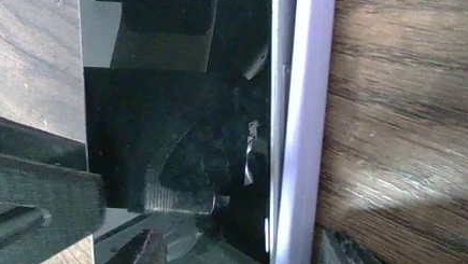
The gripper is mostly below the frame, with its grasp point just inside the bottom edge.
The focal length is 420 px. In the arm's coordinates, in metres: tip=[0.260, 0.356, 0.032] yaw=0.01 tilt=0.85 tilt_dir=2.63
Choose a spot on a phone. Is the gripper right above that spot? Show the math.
Phone: at (180, 61)
Going straight down, the gripper lands at: (261, 248)
Gap right in the image ≈ -0.022 m
Gap up in the image ≈ 0.045 m
Image right, in the arm's axes = (cos(yaw), sin(yaw)) = (cos(0.01), sin(0.01)) = (1.000, 0.010)
Image up, in the arm's axes = (-sin(yaw), cos(yaw)) = (-0.010, 1.000)
Move = gap right × image right + gap up × image up = -0.022 × (1.000, 0.010) + 0.045 × (-0.010, 1.000) = (-0.022, 0.045) m
Goal = tip + move = (0.260, 0.356) + (-0.022, 0.045) = (0.238, 0.401) m
Length of the move = √((-0.022)² + 0.045²) = 0.050 m
Lined up (within 0.02 m)? 0.050 ≥ 0.02, so no
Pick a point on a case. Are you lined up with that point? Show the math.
Case: at (309, 115)
Going straight down, the gripper lands at: (261, 248)
Gap right in the image ≈ 0.012 m
Gap up in the image ≈ 0.033 m
Image right, in the arm's axes = (cos(yaw), sin(yaw)) = (cos(0.01), sin(0.01)) = (1.000, 0.010)
Image up, in the arm's axes = (-sin(yaw), cos(yaw)) = (-0.010, 1.000)
Move = gap right × image right + gap up × image up = 0.012 × (1.000, 0.010) + 0.033 × (-0.010, 1.000) = (0.012, 0.033) m
Goal = tip + move = (0.260, 0.356) + (0.012, 0.033) = (0.272, 0.389) m
Length of the move = √(0.012² + 0.033²) = 0.035 m
Lined up (within 0.02 m)? 0.035 ≥ 0.02, so no
